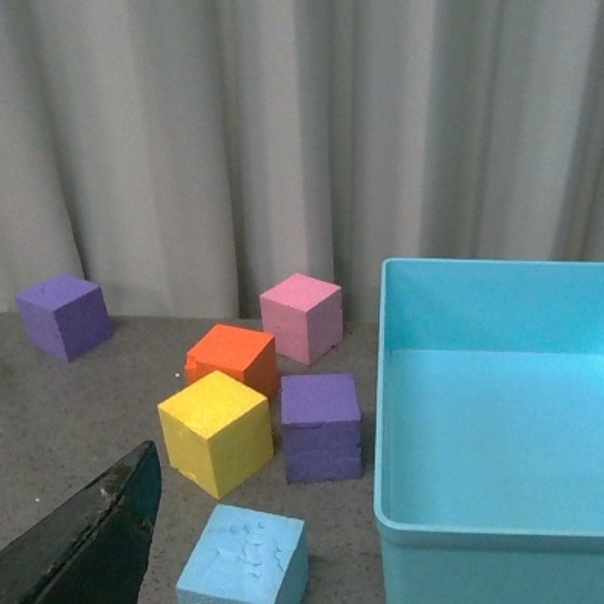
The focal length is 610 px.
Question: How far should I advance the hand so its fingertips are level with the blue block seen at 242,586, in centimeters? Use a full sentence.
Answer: Along the tool axis, the blue block seen at 242,586 sits beyond the tool tip by 14.1 cm.

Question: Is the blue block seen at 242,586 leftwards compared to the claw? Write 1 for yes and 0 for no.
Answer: 1

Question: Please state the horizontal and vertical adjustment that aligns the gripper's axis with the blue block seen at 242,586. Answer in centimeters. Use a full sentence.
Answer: To line the gripper up with the blue block seen at 242,586 in its own frame, it should move 6.8 cm left and 22.5 cm down.

